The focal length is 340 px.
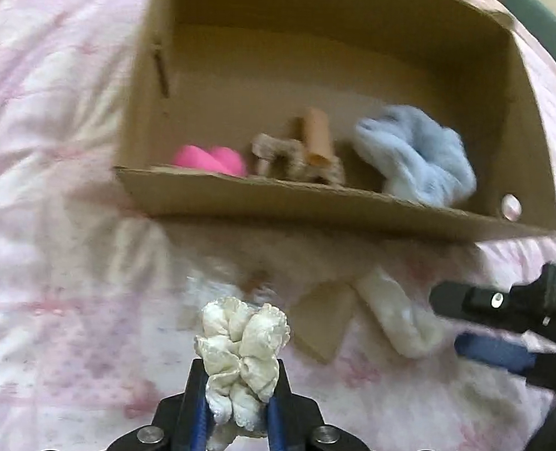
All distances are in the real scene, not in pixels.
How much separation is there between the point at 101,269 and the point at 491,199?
312 mm

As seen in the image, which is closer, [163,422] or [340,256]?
[163,422]

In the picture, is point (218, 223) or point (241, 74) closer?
point (218, 223)

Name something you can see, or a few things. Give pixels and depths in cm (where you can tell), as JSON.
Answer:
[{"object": "cream ruffled scrunchie", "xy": [244, 348], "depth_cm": 9.8}, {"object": "pink patterned quilt", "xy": [29, 246], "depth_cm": 17.9}, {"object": "cardboard box", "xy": [296, 209]}, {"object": "cardboard tag", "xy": [326, 320], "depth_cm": 19.7}]

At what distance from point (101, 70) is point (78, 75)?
21 mm

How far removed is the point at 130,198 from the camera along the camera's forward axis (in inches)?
8.43

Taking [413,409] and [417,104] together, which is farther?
[417,104]

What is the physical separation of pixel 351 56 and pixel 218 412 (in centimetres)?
30.5

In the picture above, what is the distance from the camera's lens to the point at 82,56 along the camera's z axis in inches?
10.46

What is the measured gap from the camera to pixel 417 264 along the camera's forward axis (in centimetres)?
24.5

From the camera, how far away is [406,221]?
200 mm

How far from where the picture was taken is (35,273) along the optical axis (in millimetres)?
175

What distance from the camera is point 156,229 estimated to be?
0.211 m

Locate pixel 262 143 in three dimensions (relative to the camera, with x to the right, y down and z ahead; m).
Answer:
(-0.010, -0.060, 0.244)

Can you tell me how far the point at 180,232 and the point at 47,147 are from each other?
0.138 m

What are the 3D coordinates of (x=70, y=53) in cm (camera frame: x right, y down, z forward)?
(-19.3, -18.0, 26.2)

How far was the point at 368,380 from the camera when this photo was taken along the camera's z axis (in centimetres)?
19.3

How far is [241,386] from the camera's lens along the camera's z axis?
91 mm
